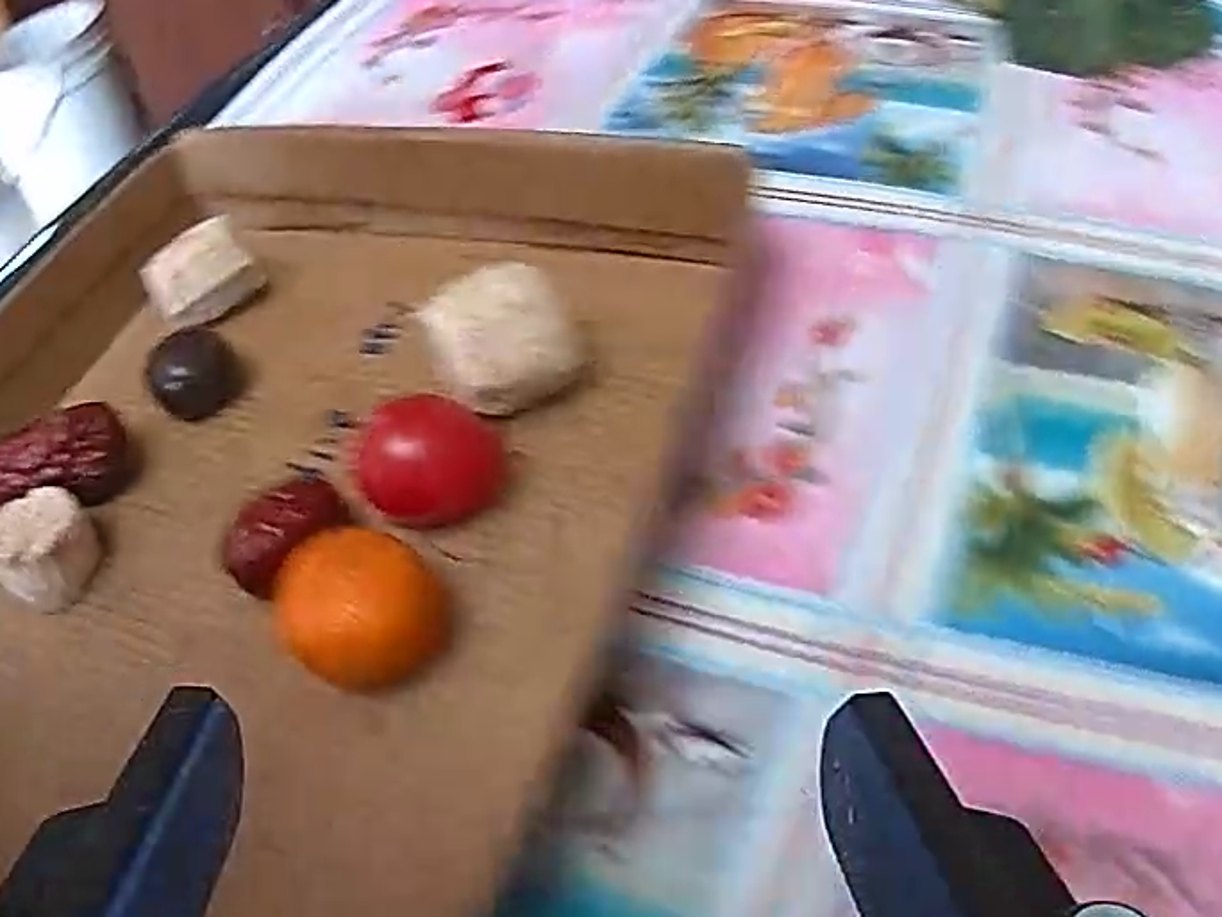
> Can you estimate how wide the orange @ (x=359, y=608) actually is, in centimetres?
3.5
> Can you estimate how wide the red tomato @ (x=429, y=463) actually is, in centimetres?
3.4
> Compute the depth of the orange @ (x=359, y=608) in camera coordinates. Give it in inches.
8.4
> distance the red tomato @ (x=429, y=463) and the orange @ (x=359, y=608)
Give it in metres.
0.041
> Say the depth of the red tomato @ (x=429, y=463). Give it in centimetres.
24.1
